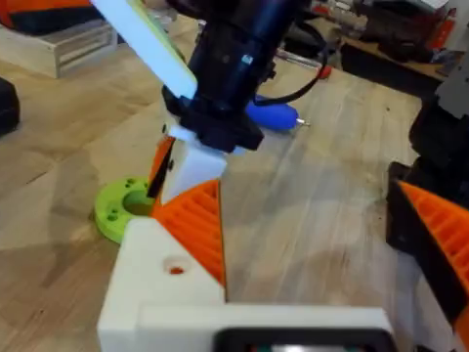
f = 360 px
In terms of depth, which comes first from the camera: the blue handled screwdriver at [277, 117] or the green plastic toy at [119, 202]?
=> the green plastic toy
